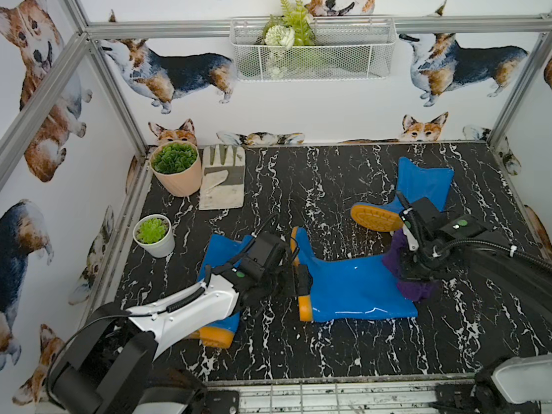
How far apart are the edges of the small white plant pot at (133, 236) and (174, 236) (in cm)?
9.9
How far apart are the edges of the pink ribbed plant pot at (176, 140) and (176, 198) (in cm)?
16.8
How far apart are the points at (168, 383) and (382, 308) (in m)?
0.482
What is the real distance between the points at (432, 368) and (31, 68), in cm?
106.1
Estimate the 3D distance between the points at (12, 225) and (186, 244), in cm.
39.7
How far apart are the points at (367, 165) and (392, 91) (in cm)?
24.1
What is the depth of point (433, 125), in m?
1.233
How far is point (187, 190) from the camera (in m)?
1.081
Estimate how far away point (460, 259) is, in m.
0.595
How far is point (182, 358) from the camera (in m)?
0.823
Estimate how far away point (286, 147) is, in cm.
125.7
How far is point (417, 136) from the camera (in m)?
1.266
